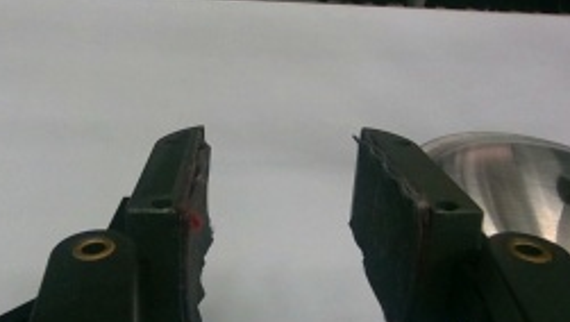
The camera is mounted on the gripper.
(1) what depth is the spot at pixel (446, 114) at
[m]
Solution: 0.281 m
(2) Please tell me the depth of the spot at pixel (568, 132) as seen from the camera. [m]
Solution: 0.286 m
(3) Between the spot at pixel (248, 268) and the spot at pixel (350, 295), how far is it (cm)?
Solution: 3.5 cm
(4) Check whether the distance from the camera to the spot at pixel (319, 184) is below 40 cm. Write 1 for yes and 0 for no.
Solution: 1
